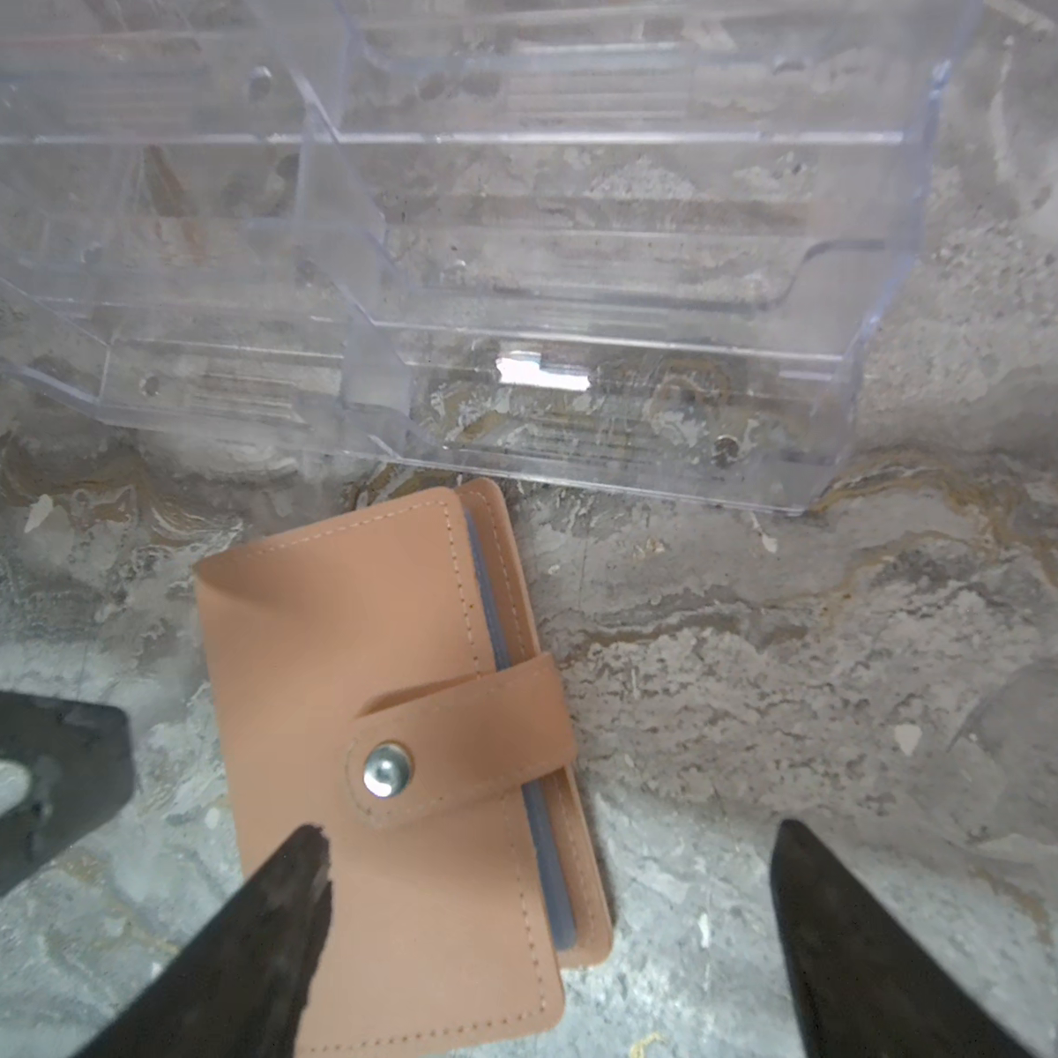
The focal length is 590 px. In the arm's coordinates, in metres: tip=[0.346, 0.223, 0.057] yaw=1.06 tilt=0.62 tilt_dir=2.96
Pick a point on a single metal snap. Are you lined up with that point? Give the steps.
Single metal snap: pixel (386, 768)
Where the gripper would land if lowered vertically: (600, 775)
Error right in the picture ≈ -0.041 m
Error up in the picture ≈ 0.006 m
Picture right, in the arm's axes = (cos(yaw), sin(yaw)) = (cos(1.06), sin(1.06)) = (0.489, 0.872)
Picture up, in the arm's axes = (-sin(yaw), cos(yaw)) = (-0.872, 0.489)
Move = error right × picture right + error up × picture up = -0.041 × (0.489, 0.872) + 0.006 × (-0.872, 0.489) = (-0.025, -0.033) m
Target = tip + move = (0.346, 0.223) + (-0.025, -0.033) = (0.321, 0.190) m
Distance to move = √((-0.025)² + (-0.033)²) = 0.041 m
Lined up (within 0.02 m)? 0.041 ≥ 0.02, so no
